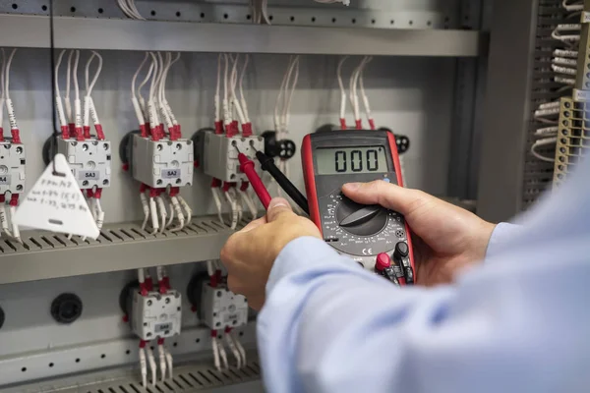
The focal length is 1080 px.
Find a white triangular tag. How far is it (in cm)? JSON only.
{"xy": [57, 203], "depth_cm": 91.4}
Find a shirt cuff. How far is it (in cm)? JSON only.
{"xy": [300, 258], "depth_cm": 88.1}
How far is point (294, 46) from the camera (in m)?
1.257
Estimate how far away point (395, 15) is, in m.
1.467
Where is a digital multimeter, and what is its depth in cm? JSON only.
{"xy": [349, 214], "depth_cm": 114.7}
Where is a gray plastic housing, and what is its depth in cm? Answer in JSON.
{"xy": [162, 161], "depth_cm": 125.9}
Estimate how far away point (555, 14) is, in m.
1.349
